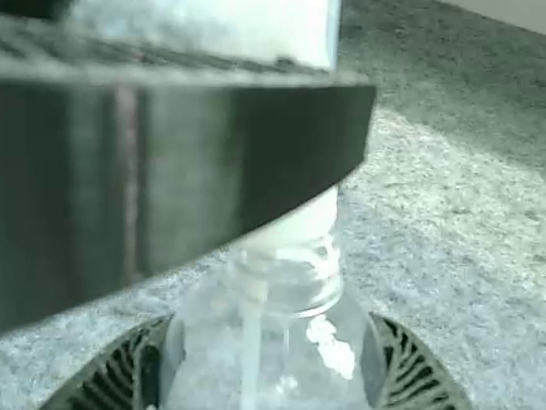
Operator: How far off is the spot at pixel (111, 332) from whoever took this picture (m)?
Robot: 0.206m.
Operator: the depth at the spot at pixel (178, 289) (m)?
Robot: 0.223m.
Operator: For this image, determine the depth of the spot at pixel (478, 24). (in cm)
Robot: 41.2cm.
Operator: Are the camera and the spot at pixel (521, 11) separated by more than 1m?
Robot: No.
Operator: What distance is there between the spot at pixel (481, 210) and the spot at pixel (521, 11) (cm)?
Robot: 21.1cm.
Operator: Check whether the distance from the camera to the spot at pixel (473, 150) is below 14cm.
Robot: No.
